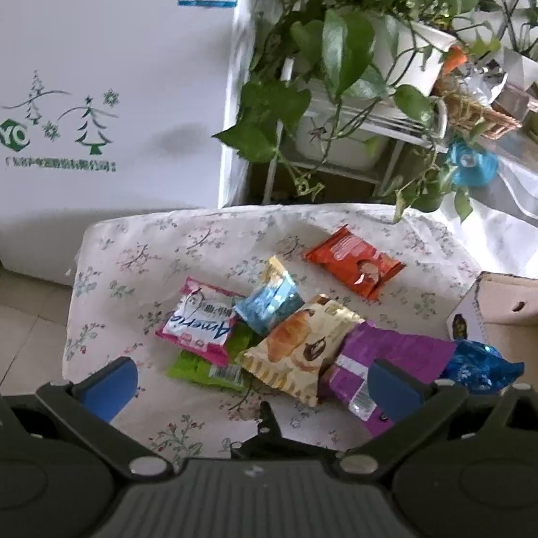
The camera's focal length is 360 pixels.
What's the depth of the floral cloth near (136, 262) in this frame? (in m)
About 0.408 meters

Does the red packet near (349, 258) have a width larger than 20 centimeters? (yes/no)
No

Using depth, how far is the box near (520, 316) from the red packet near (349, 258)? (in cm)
About 24.6 centimeters

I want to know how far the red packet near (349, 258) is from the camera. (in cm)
About 41.1 centimeters

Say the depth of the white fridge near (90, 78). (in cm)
About 35.7 centimeters

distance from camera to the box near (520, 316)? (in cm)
About 36.3 centimeters

